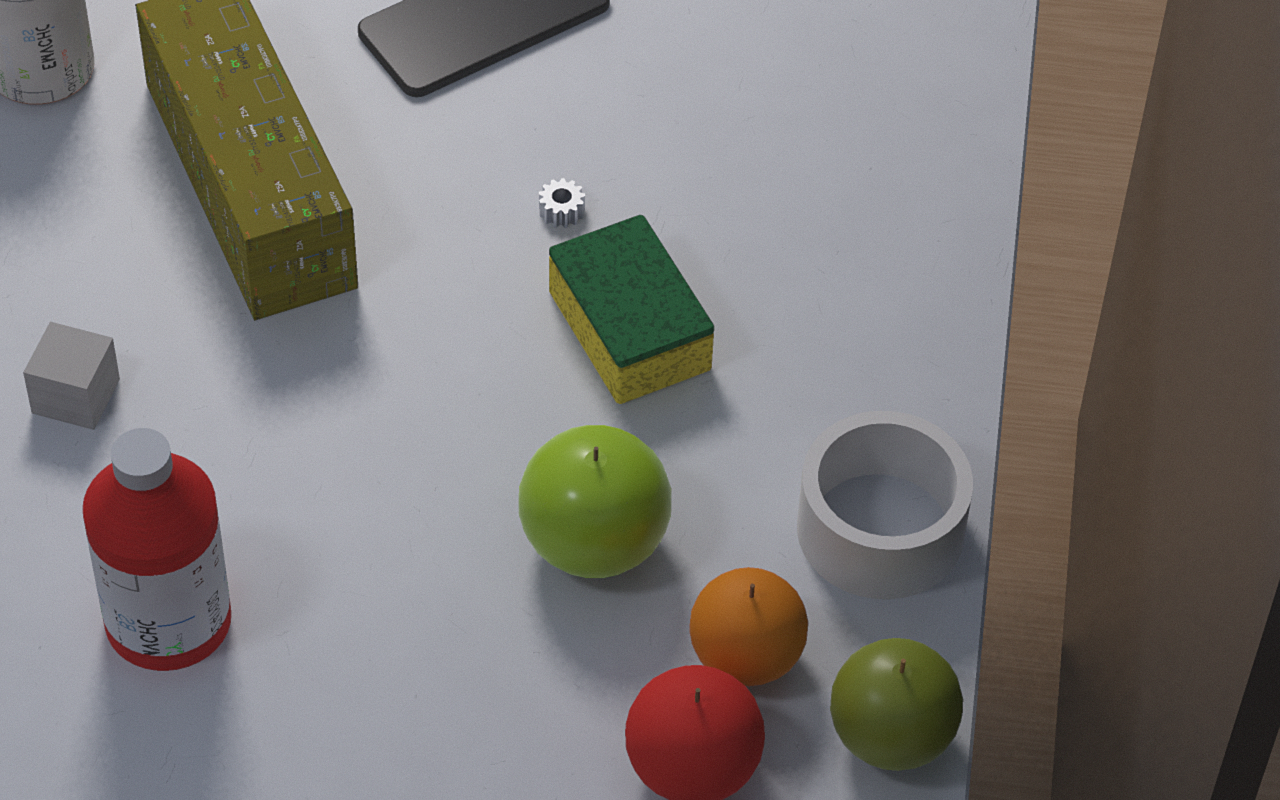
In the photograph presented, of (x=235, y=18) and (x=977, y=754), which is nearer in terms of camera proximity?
(x=235, y=18)

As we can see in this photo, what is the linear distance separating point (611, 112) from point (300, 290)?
0.24 metres

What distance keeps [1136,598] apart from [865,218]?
292 millimetres

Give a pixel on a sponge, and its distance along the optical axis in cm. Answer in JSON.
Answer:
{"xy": [631, 308], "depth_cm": 187.8}

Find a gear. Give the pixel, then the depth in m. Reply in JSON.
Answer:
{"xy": [561, 196], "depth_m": 1.974}

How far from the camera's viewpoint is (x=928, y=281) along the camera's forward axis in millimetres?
1948

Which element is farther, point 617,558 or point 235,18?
point 235,18

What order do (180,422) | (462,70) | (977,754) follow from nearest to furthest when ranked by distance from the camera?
(180,422)
(462,70)
(977,754)

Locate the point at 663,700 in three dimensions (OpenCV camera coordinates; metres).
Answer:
(0.012, 0.154, 1.694)

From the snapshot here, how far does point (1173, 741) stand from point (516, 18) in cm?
64.0

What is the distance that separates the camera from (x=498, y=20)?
205.6 centimetres

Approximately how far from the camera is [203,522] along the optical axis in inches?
66.91

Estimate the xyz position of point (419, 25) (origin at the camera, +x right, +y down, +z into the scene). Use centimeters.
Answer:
(-13.7, -23.2, 205.2)

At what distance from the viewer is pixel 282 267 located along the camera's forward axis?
189.1 centimetres

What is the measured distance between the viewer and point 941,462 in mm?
1824

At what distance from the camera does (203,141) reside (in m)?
1.91

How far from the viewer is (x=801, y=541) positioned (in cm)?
182.6

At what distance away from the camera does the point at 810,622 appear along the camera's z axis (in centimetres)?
180.1

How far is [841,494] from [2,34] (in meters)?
0.57
